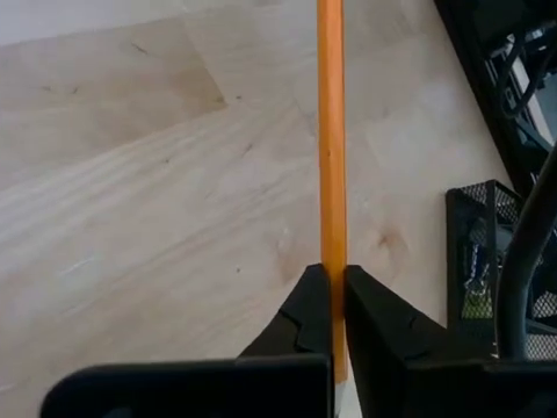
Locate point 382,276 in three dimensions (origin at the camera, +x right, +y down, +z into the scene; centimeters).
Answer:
(6.6, 4.3, 23.5)

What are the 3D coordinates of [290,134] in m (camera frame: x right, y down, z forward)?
(0.007, -0.042, 0.214)

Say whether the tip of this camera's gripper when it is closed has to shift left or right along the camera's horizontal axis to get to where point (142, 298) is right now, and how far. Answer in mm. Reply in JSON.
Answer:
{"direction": "left", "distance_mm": 70}

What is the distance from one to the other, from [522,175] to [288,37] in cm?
29.3

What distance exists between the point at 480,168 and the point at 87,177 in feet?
1.089

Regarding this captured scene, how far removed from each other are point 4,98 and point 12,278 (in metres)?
0.064

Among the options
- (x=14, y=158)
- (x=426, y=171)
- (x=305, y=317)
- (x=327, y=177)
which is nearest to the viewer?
(x=305, y=317)

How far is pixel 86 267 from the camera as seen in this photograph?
0.142 meters

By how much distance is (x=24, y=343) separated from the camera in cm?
12.7

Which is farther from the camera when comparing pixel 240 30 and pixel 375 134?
pixel 375 134

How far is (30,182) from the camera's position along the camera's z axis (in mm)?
138

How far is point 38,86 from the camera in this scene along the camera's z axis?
14.6 centimetres

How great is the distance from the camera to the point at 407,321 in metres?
0.069

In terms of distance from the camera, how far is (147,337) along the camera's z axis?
5.87 inches

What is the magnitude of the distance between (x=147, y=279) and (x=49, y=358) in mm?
41

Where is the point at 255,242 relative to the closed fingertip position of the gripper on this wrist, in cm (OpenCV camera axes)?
(-2.8, -0.4, 7.8)

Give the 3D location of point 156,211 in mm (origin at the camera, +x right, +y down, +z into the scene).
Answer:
(-51, 1, 161)

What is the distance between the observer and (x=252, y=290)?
0.180m

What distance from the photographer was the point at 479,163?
0.348 meters

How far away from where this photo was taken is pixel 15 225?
0.435ft

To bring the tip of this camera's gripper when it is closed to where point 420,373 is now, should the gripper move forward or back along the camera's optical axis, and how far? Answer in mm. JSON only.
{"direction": "back", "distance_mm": 58}

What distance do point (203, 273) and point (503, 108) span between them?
0.346m

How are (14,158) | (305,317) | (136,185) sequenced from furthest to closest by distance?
(136,185), (14,158), (305,317)

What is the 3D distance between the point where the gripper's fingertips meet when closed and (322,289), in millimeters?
22

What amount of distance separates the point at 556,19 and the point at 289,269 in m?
0.331

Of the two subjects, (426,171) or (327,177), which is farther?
(426,171)

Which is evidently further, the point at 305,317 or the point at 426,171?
the point at 426,171
